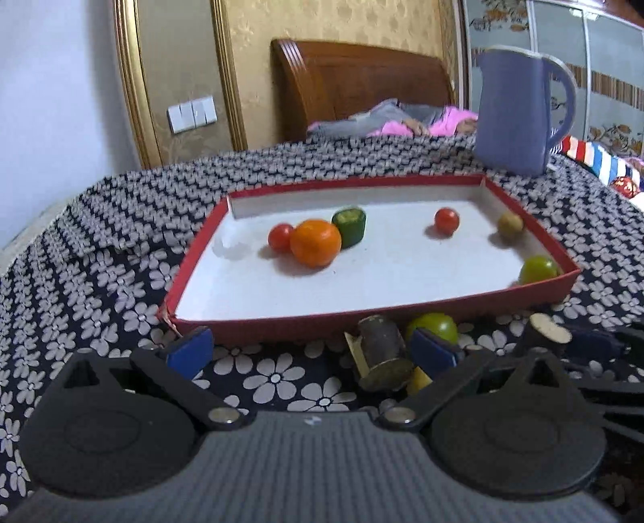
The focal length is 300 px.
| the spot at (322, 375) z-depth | 17.5 cm. |
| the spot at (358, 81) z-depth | 133.1 cm. |
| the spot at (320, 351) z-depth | 19.1 cm. |
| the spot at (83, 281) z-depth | 28.1 cm. |
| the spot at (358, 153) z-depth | 53.9 cm. |
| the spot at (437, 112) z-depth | 152.1 cm. |
